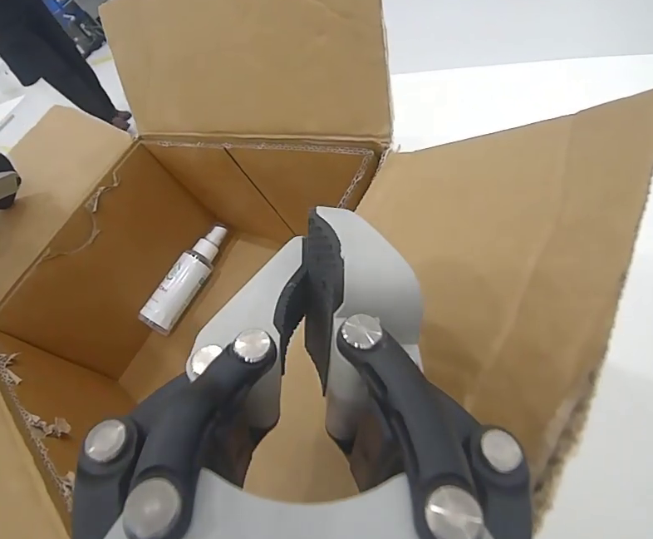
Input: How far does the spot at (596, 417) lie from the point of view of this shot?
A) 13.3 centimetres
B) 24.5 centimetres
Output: B
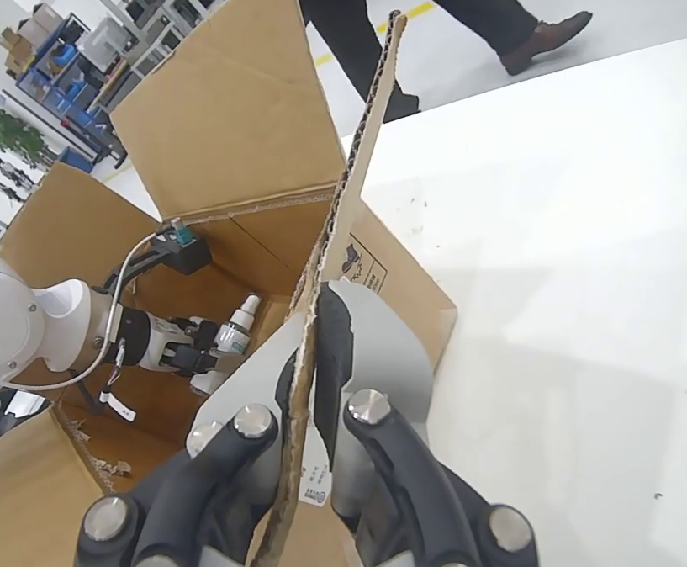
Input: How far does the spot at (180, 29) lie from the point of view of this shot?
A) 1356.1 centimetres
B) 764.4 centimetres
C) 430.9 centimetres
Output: C
